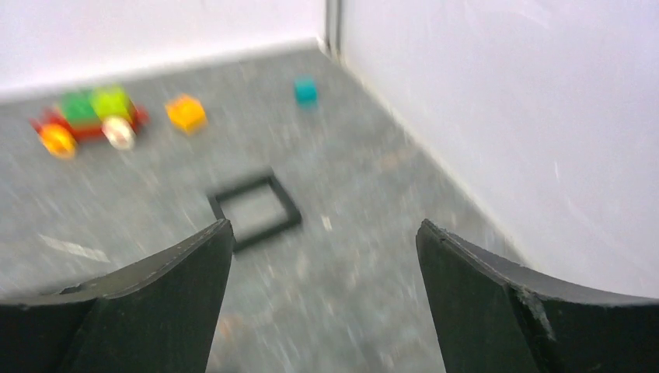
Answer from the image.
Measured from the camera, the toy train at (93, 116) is 0.375m away.
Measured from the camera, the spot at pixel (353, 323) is 0.262m away.
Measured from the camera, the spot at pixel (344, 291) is 0.280m away.
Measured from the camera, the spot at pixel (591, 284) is 0.287m away.
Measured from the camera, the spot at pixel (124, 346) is 0.069m away.
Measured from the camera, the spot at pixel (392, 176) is 0.372m away.
